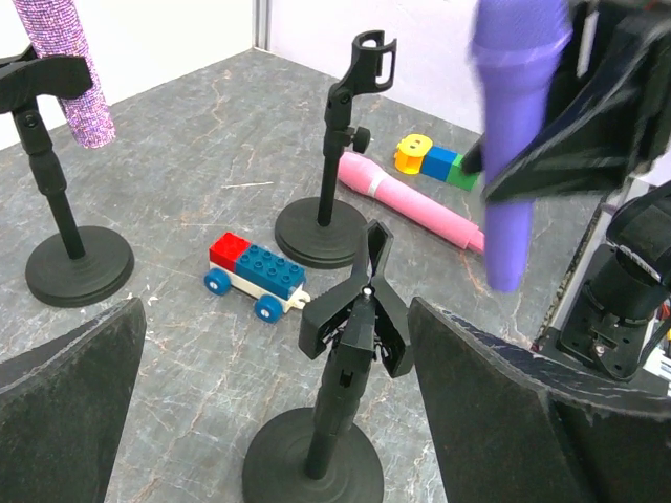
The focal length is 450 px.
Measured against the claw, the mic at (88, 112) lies left.
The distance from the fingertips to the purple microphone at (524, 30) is 199 mm.
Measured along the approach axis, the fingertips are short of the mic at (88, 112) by 252 mm.
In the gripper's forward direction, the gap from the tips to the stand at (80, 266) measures 208 mm.
